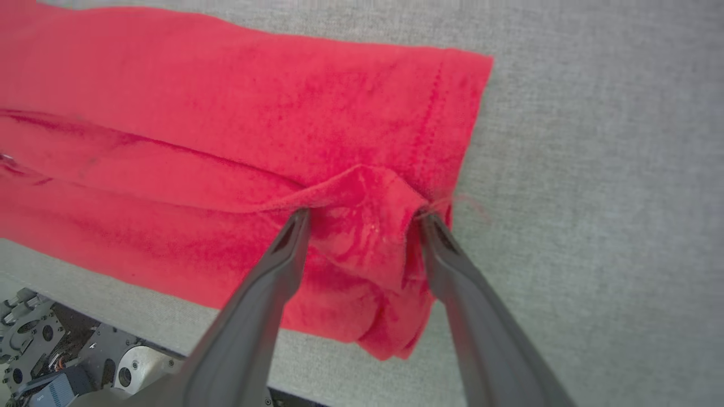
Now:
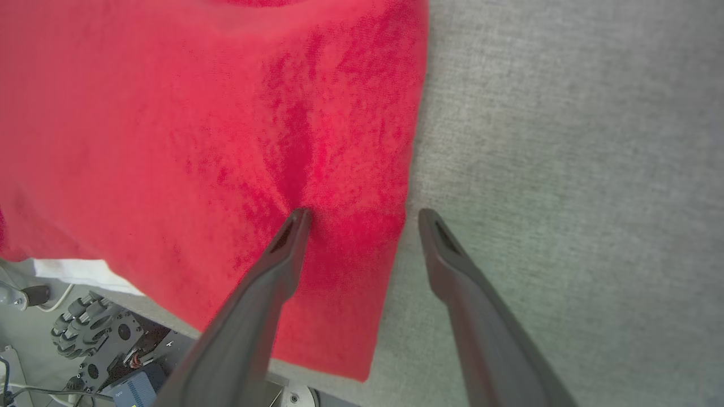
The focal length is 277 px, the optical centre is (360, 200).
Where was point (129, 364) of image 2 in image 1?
[54, 368]
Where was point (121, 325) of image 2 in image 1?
[45, 327]
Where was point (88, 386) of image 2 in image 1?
[12, 392]
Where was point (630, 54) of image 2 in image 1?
[290, 19]
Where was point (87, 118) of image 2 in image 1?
out of view
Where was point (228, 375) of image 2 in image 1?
on the gripper
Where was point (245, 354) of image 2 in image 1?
on the gripper
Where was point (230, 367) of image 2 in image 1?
on the gripper
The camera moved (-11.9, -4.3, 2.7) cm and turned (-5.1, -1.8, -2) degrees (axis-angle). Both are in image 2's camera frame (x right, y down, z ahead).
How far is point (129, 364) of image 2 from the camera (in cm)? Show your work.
In image 1: (54, 368)
Lens distortion: too large to triangulate
Depth ≈ 40.5 cm
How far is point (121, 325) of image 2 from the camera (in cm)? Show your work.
In image 1: (45, 327)
Lens distortion: too large to triangulate
Depth ≈ 39.1 cm
